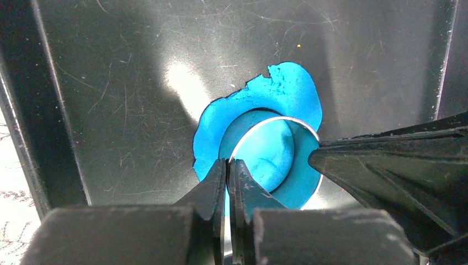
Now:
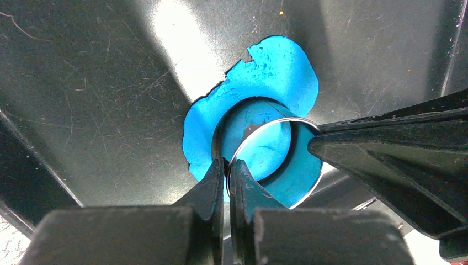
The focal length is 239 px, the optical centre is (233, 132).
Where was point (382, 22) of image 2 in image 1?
[378, 75]
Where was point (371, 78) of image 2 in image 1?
[366, 121]
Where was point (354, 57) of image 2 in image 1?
[353, 98]
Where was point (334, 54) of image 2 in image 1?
[337, 91]
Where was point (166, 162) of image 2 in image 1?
[174, 151]
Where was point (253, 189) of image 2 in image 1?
on the gripper
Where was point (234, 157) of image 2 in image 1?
moved
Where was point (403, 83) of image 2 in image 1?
hidden
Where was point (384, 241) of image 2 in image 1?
on the gripper
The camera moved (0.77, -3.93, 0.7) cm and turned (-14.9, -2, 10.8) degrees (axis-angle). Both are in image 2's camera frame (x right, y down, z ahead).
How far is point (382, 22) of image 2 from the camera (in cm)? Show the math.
Match in image 1: (378, 75)
Lens distortion: small
Without the rotation = (378, 75) rotated by (14.9, 2, -10.8) degrees = (387, -31)
Shift in y = -31 - 22 = -53 px
Pixels from centre = -31 - 132 = -163 px
Depth = (focal length * move down - pixels from centre * move ahead) / shift = (239 * (-3.93) - (-163) * 0.7) / (-53) = (-939.27 - (-114.1)) / (-53) = -825.17 / (-53) = 15.6 cm
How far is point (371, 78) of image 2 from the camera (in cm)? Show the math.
Match in image 1: (366, 121)
Lens distortion: small
Without the rotation = (366, 121) rotated by (14.9, 2, -10.8) degrees = (375, 27)
Shift in y = 27 - 78 = -51 px
Pixels from centre = 27 - 132 = -105 px
Depth = (focal length * move down - pixels from centre * move ahead) / shift = (239 * (-3.93) - (-105) * 0.7) / (-51) = (-939.27 - (-73.5)) / (-51) = -865.77 / (-51) = 17.0 cm
